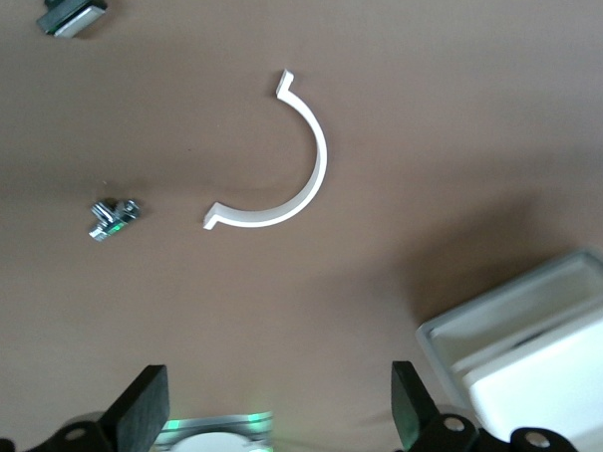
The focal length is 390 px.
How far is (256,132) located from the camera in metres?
0.42

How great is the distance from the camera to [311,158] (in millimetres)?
443

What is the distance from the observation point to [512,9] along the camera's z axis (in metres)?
0.39

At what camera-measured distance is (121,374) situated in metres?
0.57

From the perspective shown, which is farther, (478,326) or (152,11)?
(478,326)

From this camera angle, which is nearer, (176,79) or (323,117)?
(176,79)

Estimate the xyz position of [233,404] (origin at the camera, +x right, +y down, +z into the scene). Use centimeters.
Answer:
(-11.2, 29.6, 63.8)

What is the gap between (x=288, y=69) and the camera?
1.287ft

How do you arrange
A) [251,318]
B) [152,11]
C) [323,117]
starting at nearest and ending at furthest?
1. [152,11]
2. [323,117]
3. [251,318]

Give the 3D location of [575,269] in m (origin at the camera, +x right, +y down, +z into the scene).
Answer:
(0.400, 0.063, 0.553)

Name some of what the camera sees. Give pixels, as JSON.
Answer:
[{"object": "white C-shaped ring", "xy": [321, 160]}]

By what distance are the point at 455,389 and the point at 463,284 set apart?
0.504 feet

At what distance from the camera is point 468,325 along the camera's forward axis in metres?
0.57

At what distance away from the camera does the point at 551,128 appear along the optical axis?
46.4cm

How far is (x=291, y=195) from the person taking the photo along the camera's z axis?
463 mm

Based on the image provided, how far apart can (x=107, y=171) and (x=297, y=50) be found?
0.24 metres

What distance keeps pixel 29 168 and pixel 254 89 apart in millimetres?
252

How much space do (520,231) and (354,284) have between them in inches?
9.67
